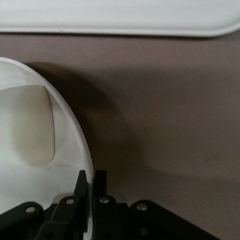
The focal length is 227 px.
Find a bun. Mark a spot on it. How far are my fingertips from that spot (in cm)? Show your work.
Where the fingertips would meet: pixel (92, 183), depth ≈ 16.4 cm
Bun: pixel (18, 125), depth ≈ 17.2 cm
Ahead = object depth - fingertip depth = 17.2 - 16.4 = 0.8 cm
Right of the fingertips ≈ -5.7 cm
Down from the fingertips ≈ -4.1 cm
Straight-line distance = sqrt(ahead^2 + right^2 + down^2) = sqrt(0.8^2 + (-5.7)^2 + (-4.1)^2) = 7.1 cm
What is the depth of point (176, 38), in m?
0.151
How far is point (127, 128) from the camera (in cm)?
17.4
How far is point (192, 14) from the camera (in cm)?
14.1
